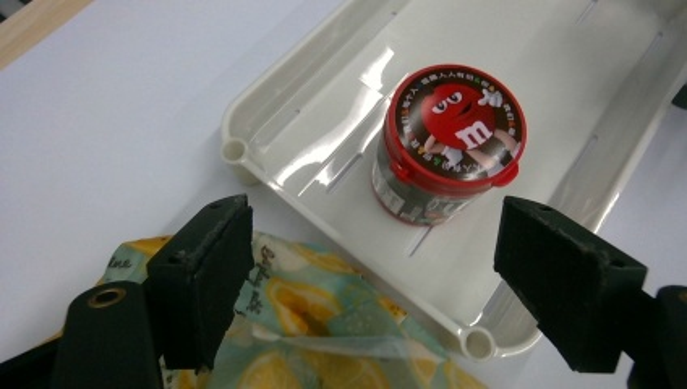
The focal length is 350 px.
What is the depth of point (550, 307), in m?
0.08
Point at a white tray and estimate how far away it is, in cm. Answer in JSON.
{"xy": [587, 59], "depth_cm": 27.1}
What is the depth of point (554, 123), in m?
0.25
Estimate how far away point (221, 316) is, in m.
0.08
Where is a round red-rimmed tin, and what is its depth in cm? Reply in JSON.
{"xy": [454, 133], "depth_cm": 15.9}
